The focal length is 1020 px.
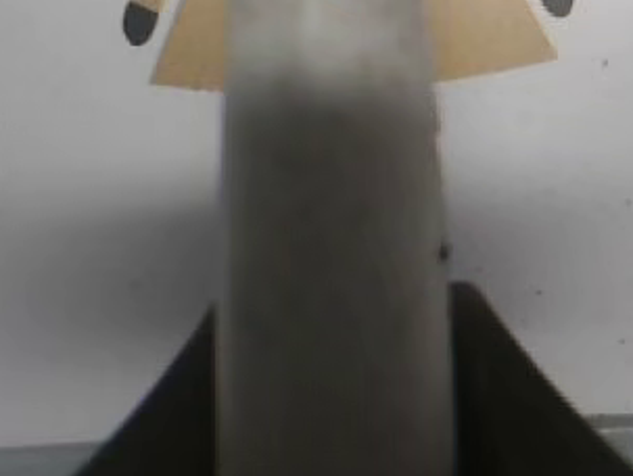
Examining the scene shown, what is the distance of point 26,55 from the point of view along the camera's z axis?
0.525 ft

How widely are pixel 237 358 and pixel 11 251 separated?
9.5cm

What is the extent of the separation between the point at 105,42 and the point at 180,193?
26mm

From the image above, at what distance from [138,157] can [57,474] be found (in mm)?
54

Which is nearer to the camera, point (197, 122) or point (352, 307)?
point (352, 307)

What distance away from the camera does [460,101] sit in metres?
0.154

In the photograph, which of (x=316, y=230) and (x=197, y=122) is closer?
(x=316, y=230)

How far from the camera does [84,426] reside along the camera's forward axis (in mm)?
172

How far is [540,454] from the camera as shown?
0.278 ft

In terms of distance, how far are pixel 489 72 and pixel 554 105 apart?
0.011m

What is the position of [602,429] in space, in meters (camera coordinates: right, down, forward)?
(0.045, 0.030, 0.161)

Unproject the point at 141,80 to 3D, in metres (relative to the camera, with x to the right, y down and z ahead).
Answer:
(-0.027, -0.024, 0.159)

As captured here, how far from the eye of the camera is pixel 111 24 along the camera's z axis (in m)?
0.157

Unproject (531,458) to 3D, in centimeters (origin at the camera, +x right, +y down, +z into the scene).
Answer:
(1.7, 1.8, 8.4)

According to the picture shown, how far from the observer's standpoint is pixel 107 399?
170mm

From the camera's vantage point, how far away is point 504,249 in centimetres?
15.8

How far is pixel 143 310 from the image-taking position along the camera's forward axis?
6.56 inches

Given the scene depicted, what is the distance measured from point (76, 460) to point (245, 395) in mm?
101

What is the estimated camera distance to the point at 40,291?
0.168 meters

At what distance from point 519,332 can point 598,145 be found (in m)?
0.032
